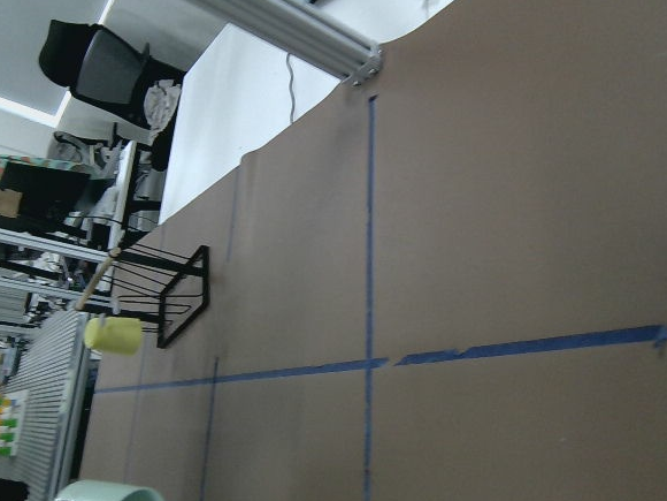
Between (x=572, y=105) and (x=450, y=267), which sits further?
(x=450, y=267)

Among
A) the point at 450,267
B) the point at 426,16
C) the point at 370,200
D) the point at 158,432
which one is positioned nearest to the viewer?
the point at 450,267

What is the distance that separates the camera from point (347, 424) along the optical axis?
1.921ft

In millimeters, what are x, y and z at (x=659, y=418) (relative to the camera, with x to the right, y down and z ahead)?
(209, 108, 336)

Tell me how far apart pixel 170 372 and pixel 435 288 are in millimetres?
712

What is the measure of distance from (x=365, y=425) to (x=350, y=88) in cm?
44.9

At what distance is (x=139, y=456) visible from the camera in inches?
42.93

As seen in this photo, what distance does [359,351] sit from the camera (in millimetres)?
597

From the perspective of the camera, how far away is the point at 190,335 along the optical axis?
1.021 metres

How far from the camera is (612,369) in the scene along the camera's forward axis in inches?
14.45

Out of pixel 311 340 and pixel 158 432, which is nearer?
pixel 311 340

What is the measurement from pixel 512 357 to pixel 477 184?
0.169 meters

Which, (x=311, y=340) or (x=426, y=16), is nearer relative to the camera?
(x=311, y=340)

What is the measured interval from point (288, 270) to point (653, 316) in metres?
0.504

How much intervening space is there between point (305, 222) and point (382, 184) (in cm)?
16.6

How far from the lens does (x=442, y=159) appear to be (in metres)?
0.558

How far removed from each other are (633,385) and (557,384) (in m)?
0.056

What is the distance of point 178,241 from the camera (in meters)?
1.210

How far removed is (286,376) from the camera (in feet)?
2.327

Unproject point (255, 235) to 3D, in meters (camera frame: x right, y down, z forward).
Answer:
(-0.129, -0.025, 0.884)

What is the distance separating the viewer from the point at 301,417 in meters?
0.658

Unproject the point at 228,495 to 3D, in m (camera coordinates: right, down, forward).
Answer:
(-0.150, 0.349, 0.764)

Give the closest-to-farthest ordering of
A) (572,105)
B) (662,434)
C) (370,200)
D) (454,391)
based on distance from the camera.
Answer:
(662,434) → (572,105) → (454,391) → (370,200)
